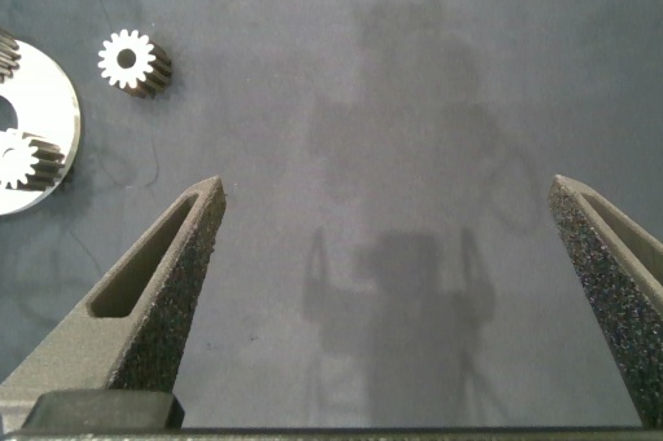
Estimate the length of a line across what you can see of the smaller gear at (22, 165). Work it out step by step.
Actual size ≈ 4.0 cm
Edges: (20, 190), (25, 133)
Size in the image = sqrt((25 - 20)^2 + (190 - 133)^2) = 57 px
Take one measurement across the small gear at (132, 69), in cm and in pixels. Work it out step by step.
Actual size ≈ 3.9 cm
Edges: (123, 89), (148, 39)
Size in the image = sqrt((148 - 123)^2 + (89 - 39)^2) = 56 px
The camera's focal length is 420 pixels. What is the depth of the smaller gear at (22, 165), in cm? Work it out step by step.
Distance from the camera = focal length * actual size / size in the image = 420 * 4.0 / 57 = 29.5 cm
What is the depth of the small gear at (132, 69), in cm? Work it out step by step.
Distance from the camera = focal length * actual size / size in the image = 420 * 3.9 / 56 = 29.2 cm
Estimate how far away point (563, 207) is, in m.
0.119
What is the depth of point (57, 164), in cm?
30.1
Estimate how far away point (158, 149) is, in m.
0.316
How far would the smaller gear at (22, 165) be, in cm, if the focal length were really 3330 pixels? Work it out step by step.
Distance from the camera = focal length * actual size / size in the image = 3330 * 4.0 / 57 = 233.7 cm
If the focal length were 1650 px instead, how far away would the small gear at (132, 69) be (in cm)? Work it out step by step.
Distance from the camera = focal length * actual size / size in the image = 1650 * 3.9 / 56 = 114.9 cm
